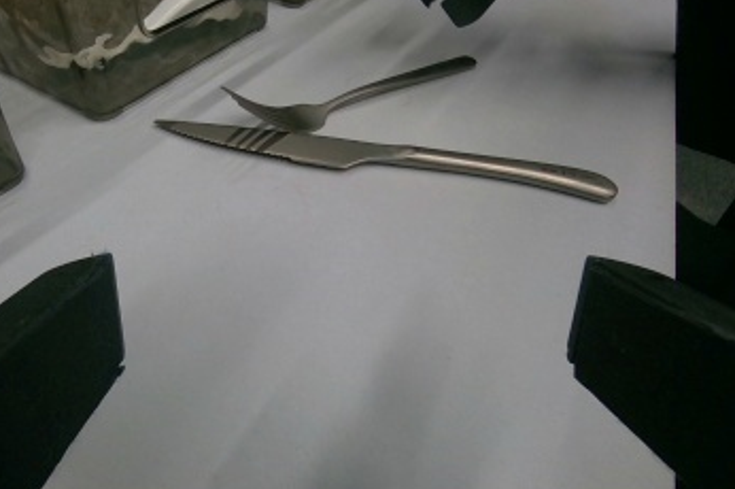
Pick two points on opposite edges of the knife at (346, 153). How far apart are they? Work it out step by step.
Real span ≈ 22.1 cm
Edge pixels: (176, 133), (616, 187)
Span in the image = √((616 - 176)² + (187 - 133)²) = 443 px
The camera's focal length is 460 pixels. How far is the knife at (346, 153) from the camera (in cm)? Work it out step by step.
Depth = focal length × real span / span in the image = 460 × 22.1 / 443 = 22.9 cm
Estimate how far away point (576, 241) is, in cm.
21.0
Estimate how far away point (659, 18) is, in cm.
40.5
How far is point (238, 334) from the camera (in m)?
0.162
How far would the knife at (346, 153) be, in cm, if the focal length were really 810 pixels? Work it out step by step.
Depth = focal length × real span / span in the image = 810 × 22.1 / 443 = 40.4 cm
